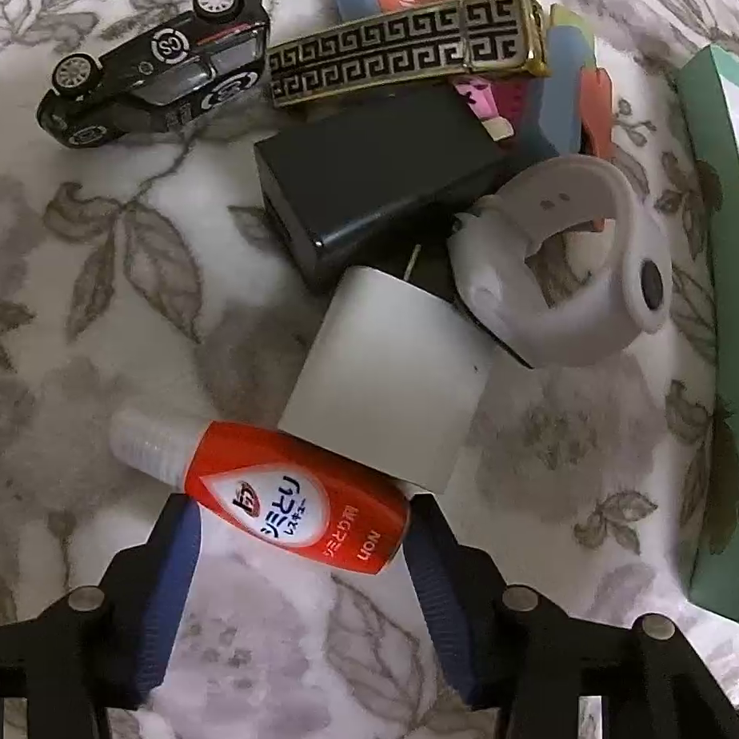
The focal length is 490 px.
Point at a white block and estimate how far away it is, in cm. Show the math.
Position in the image: (388, 391)
Edge pixels: (366, 465), (439, 299)
Apparent span = √((439 - 366)² + (465 - 299)²) = 181 px
True span ≈ 4.0 cm
Depth = focal length × true span / apparent span = 490 × 4.0 / 181 = 10.8 cm
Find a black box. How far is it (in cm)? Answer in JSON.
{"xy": [380, 175], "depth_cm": 9.5}
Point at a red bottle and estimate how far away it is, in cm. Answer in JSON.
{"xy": [292, 503], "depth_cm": 10.6}
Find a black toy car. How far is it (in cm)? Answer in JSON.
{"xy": [156, 71], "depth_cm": 10.9}
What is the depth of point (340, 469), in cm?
10.7
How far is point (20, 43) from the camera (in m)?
0.14
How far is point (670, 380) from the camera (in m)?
0.13
